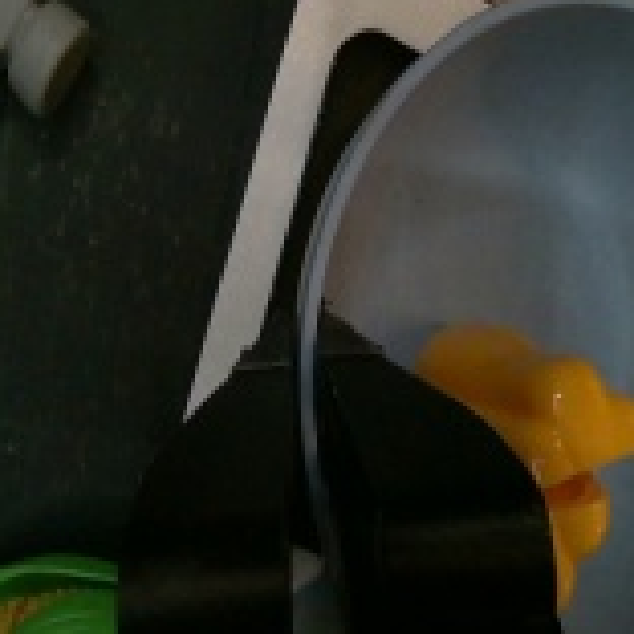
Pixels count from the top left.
Estimate the distance between the camera and pixel 245,22. Measure in millimetres. -> Relative to the camera, pixel 245,22 sits at a depth of 218mm.
How far away from the viewer does pixel 71,314 sit? Measure in millimetres. -> The camera sees pixel 71,314 at a depth of 203mm.
Not the pixel distance, the real one: how far is pixel 188,103 from pixel 30,286? Measure in millimetres. -> Pixel 188,103 and pixel 30,286 sit about 69mm from each other.
310mm: is pixel 30,286 farther than that from the camera? -> No
Distance, pixel 245,22 to pixel 71,314? Measure in millimetres. -> The 3D distance between pixel 245,22 and pixel 71,314 comes to 96mm.
Quick check: how far is pixel 6,148 from pixel 22,298? Measure in millimetres. -> Measured point to point, pixel 6,148 and pixel 22,298 are 37mm apart.
What depth does the camera see pixel 188,103 at? Measure in millimetres. -> Pixel 188,103 has a depth from the camera of 212mm.
From the camera, how far is pixel 22,298? Measure in millimetres. -> The distance between the camera and pixel 22,298 comes out to 199mm.
